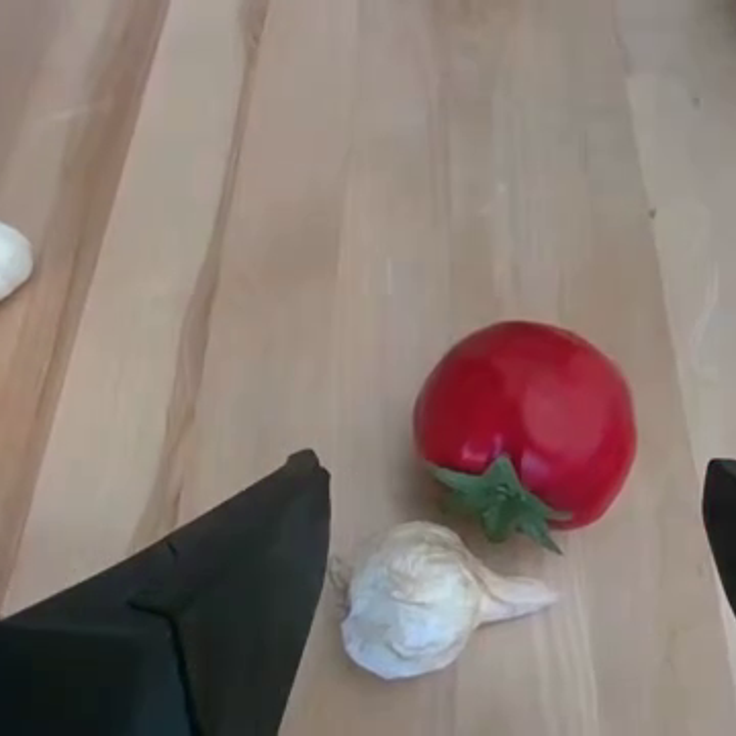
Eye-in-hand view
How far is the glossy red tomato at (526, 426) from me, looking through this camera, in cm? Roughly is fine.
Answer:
Looks like 19 cm.
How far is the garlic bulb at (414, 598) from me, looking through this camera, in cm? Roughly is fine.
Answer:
Looks like 18 cm.
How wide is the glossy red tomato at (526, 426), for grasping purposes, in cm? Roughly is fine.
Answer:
Maybe 7 cm.
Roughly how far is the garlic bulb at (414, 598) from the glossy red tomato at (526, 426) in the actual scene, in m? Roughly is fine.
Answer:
Somewhere around 0.06 m.
